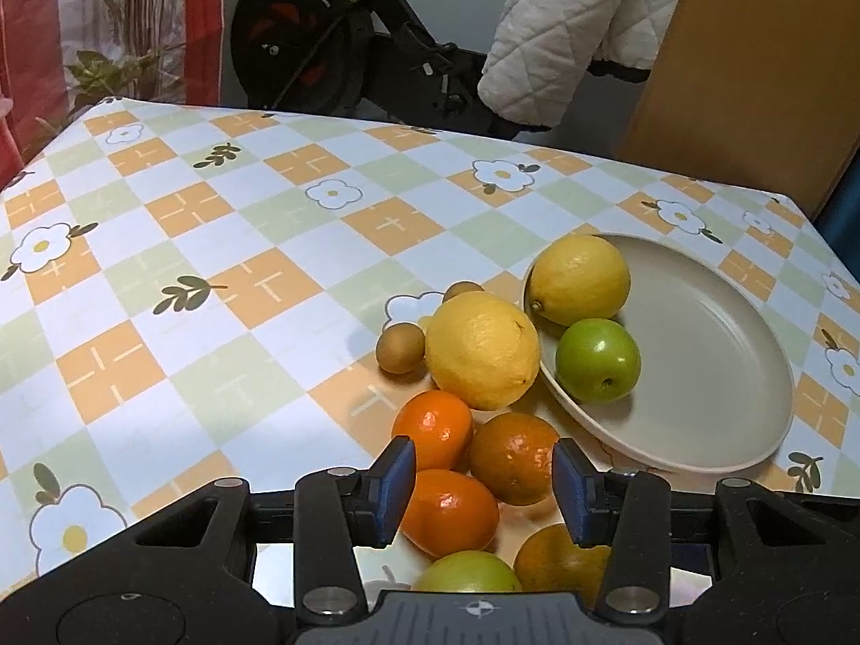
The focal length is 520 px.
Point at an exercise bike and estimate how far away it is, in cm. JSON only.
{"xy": [328, 34], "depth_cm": 104.1}
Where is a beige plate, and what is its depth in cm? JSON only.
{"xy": [712, 344], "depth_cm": 34.1}
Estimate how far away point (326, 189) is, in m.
0.380
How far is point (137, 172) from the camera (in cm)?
34.9
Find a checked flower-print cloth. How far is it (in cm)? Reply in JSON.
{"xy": [217, 247], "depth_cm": 31.3}
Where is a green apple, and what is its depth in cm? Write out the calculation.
Position in the image: (597, 358)
Edge pixels: (555, 361), (641, 361)
Size in pixels = 641 - 555 = 86 px
Real size ≈ 4.7 cm
Distance = focal length · real size / size in pixels = 520 · 4.7 / 86 = 28.4 cm
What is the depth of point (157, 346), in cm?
24.9
